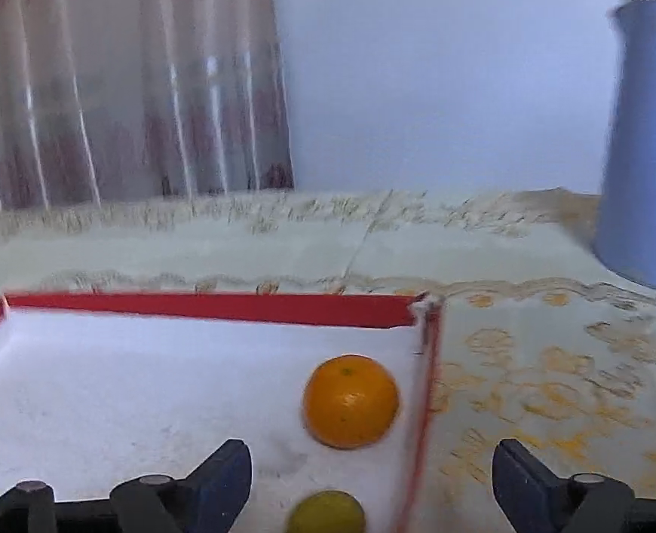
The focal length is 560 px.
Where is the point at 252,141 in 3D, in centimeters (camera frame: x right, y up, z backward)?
(-18.9, 31.4, -138.6)

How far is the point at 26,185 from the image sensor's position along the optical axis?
990mm

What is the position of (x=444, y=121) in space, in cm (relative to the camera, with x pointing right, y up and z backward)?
(23.6, 30.3, -113.0)

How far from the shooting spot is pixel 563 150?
1000mm

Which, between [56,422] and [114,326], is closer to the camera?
[56,422]

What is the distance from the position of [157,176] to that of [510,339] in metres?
1.010

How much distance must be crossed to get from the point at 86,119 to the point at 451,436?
993 millimetres

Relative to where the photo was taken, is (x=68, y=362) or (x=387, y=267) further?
(x=387, y=267)

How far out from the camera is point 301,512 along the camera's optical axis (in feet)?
0.630

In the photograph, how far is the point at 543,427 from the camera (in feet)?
0.840

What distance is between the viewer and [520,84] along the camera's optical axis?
1002mm

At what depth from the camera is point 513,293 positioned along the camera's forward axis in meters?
0.393

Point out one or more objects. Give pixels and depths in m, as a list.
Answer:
- yellow-green citrus fruit [324,525]: 0.185 m
- red tray [211,306]: 0.354 m

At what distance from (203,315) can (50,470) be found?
142mm

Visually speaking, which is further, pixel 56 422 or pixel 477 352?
pixel 477 352

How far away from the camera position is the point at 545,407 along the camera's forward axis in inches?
10.62

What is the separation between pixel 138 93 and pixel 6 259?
2.087 ft

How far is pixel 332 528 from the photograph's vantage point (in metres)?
0.184
